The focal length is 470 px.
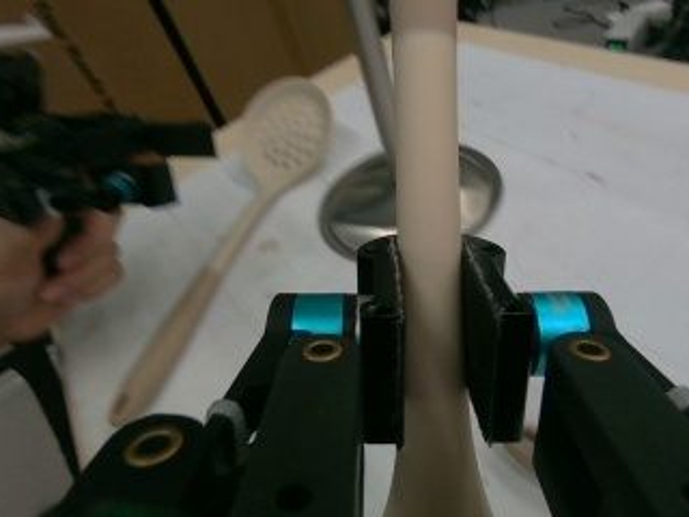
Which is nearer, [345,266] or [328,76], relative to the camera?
[345,266]

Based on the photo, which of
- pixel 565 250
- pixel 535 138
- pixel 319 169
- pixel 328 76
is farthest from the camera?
pixel 328 76

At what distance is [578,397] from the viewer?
58mm

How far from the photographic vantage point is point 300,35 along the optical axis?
195.3 centimetres

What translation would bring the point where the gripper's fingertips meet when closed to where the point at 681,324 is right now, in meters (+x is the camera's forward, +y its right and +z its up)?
(0.121, 0.161, -0.028)

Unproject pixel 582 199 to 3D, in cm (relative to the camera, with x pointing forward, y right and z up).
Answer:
(31.6, 16.7, 4.2)

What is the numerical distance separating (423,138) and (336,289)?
248mm

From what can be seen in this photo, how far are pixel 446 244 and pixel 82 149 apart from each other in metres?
0.280

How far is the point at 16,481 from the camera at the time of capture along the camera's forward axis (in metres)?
1.293

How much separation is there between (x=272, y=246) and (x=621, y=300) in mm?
252

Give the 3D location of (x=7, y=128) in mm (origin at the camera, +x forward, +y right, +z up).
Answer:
(277, -189, 74)

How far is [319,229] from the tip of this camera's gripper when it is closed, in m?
0.269

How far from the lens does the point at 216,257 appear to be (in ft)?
1.203

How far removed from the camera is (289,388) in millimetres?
60

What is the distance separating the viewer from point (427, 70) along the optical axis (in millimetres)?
86

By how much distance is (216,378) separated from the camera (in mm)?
306

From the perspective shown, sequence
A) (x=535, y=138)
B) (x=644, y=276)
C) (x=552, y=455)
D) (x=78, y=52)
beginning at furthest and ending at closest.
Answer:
(x=78, y=52) > (x=535, y=138) > (x=644, y=276) > (x=552, y=455)

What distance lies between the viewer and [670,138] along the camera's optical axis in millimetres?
330

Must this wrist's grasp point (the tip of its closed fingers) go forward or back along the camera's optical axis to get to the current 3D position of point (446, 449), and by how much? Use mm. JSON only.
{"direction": "back", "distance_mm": 25}

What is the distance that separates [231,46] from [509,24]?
48.90 inches

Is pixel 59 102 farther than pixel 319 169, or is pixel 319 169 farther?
pixel 59 102

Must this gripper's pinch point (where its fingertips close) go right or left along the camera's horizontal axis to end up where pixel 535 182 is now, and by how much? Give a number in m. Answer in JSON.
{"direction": "right", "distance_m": 0.126}

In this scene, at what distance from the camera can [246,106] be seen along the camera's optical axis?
2.002 meters

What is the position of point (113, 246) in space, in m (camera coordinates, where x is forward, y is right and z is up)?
(0.336, -0.159, 0.008)

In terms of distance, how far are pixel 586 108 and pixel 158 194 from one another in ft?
1.139

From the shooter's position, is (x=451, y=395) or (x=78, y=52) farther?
(x=78, y=52)

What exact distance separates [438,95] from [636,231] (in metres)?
0.260
